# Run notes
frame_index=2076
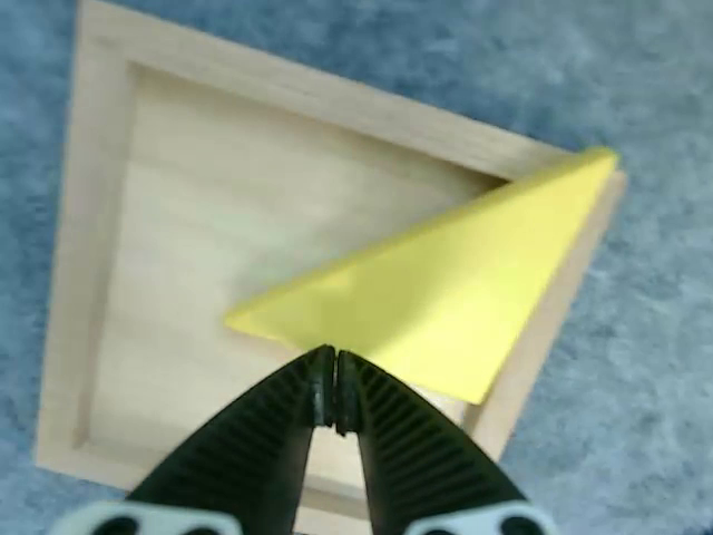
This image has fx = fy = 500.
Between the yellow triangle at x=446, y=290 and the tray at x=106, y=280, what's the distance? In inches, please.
3.2 in
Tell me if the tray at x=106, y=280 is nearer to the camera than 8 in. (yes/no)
Yes
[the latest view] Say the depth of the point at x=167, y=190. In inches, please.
4.7 in
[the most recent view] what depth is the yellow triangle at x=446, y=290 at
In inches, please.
4.6 in
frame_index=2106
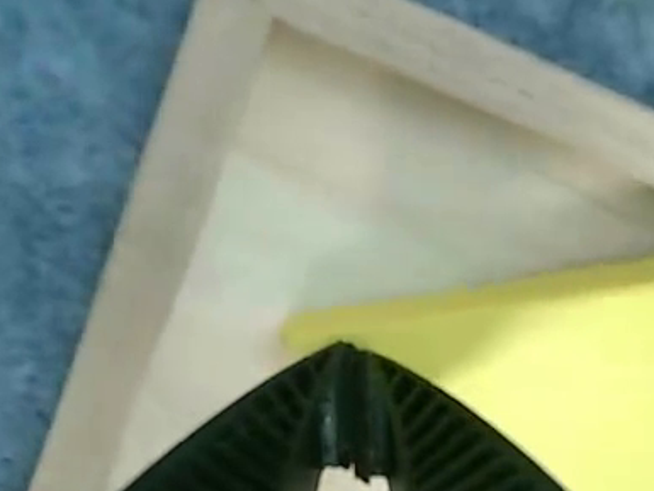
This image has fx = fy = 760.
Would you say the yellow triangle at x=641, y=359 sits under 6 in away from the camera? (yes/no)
Yes
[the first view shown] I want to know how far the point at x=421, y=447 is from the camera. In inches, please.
3.6 in
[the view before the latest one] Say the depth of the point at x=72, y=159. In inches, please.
4.3 in
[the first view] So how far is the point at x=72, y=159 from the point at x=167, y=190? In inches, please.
0.8 in
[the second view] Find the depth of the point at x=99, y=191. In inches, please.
4.9 in
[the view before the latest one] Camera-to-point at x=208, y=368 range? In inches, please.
5.3 in
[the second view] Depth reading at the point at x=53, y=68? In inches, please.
4.7 in
